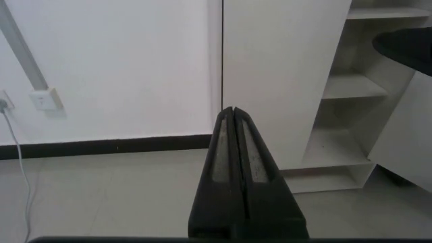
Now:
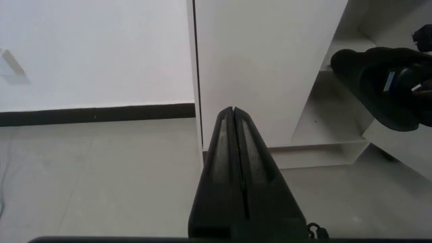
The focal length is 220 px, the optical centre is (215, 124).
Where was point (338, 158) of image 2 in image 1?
[347, 182]
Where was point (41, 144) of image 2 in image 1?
[67, 173]
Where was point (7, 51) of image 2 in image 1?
[53, 89]
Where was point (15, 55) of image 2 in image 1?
[59, 93]
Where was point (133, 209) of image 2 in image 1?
[154, 234]
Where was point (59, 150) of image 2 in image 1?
[83, 178]
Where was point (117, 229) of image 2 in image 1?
out of view
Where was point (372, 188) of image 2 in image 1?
[384, 210]
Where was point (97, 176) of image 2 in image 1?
[119, 203]
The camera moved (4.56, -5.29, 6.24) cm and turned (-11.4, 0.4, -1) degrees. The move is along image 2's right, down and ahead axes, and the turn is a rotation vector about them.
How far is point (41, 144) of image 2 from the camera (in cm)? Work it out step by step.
Same point in image 1: (67, 173)
Lens distortion: small
Corrected for the turn = (67, 173) rotated by (11.4, -0.4, 1) degrees = (68, 126)
Parallax in x = 68 - 41 = 27 px
Pixels from centre = 68 - 215 = -147 px
Depth = (focal length · move right - pixels from centre · move ahead) / parallax = (220 · 4.56 - (-147) · 6.24) / 27 = (1003.2 - (-917.28)) / 27 = 1920.48 / 27 = 71.1 cm
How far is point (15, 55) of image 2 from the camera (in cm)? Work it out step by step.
Same point in image 1: (59, 93)
Lens distortion: small
Corrected for the turn = (59, 93) rotated by (11.4, -0.4, 1) degrees = (50, 43)
Parallax in x = 50 - 15 = 35 px
Pixels from centre = 50 - 215 = -165 px
Depth = (focal length · move right - pixels from centre · move ahead) / parallax = (220 · 4.56 - (-165) · 6.24) / 35 = (1003.2 - (-1029.6)) / 35 = 2032.8 / 35 = 58.1 cm
